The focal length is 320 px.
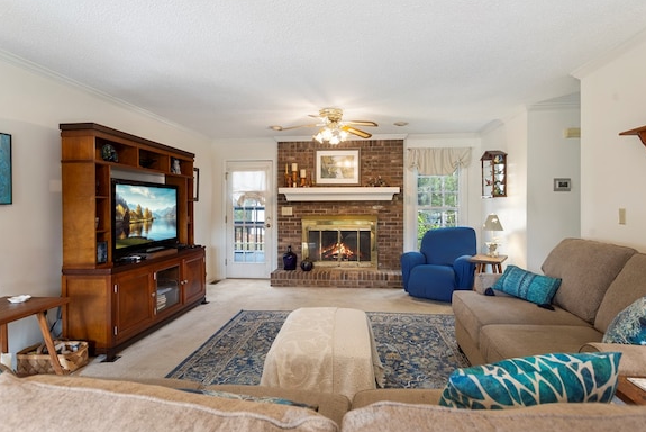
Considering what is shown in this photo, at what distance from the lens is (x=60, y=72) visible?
2.74 metres

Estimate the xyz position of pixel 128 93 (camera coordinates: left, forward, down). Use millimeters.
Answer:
(1922, 3272, -1213)

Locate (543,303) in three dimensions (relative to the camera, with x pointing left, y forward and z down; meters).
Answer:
(-1.59, 2.27, 0.63)

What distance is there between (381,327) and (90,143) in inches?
119

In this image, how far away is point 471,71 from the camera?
2.63m

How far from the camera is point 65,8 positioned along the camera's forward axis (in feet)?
6.03

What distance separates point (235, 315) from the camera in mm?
3680

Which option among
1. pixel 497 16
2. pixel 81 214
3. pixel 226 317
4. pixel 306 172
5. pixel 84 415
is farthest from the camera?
pixel 306 172

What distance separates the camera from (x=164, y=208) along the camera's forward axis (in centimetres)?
380

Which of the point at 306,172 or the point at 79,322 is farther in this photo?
the point at 306,172

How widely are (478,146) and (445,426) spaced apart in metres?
5.26

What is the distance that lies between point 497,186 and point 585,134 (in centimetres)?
164

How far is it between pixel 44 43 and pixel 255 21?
4.98 ft

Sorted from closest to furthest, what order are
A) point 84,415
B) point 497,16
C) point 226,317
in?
point 84,415 → point 497,16 → point 226,317

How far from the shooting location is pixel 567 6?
1713 mm

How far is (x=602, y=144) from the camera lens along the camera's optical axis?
2.39 meters

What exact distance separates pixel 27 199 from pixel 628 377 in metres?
3.75

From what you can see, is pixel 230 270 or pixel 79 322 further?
pixel 230 270

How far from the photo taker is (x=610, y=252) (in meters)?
2.00

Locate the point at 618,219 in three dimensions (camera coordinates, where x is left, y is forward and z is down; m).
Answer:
(-2.14, 2.25, 0.03)

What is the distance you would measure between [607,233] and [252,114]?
12.2ft

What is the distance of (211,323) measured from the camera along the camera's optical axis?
3466mm

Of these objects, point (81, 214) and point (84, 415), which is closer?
point (84, 415)
